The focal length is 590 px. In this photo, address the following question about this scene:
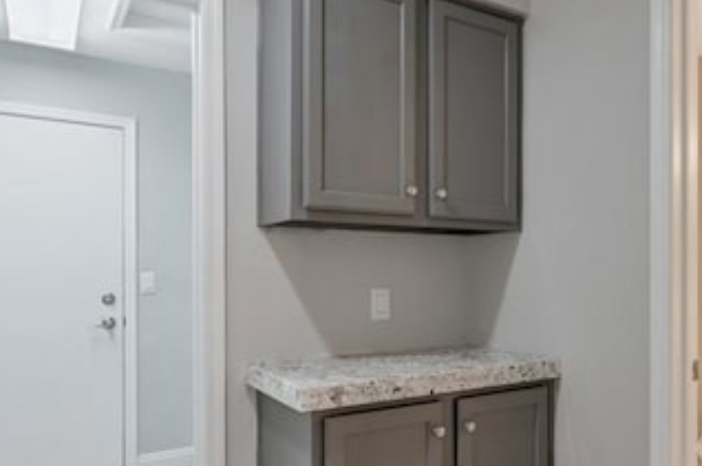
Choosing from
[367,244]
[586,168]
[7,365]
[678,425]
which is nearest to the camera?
[678,425]

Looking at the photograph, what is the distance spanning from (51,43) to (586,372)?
3288 millimetres

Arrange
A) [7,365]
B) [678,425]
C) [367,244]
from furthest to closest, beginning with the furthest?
[7,365]
[367,244]
[678,425]

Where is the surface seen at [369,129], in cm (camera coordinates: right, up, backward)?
(8, 32, -192)

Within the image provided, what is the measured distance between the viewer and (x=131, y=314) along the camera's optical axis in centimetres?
381

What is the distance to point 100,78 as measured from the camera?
385cm

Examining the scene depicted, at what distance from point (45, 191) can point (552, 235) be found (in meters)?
2.93

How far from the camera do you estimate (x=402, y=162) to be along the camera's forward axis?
1.95m

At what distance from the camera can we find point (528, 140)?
7.08 feet

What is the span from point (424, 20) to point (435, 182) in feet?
1.78

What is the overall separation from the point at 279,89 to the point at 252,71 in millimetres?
230

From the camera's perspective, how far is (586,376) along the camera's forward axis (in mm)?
1836

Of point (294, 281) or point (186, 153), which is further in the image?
point (186, 153)

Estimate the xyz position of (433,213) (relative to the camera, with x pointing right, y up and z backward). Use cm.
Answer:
(30, 6, -200)

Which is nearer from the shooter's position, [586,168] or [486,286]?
[586,168]

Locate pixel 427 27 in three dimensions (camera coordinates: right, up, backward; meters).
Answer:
(0.28, 0.69, -2.04)

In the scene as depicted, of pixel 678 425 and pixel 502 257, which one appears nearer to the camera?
pixel 678 425

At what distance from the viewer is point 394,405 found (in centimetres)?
167

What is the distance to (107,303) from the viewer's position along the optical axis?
12.4 ft

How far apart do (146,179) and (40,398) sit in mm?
1381

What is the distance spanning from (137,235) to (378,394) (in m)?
2.63

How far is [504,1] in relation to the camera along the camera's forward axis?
213cm

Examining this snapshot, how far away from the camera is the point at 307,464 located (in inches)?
62.4
